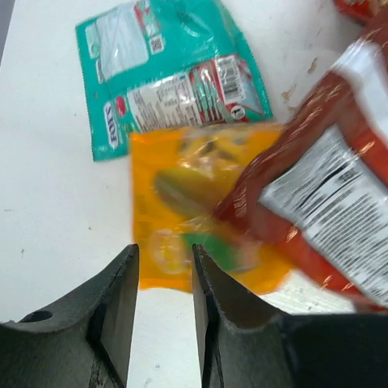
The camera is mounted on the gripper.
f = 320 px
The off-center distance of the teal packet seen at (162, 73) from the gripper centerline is 0.8 centimeters to the left.
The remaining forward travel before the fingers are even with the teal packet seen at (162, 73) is 17.4 centimeters.
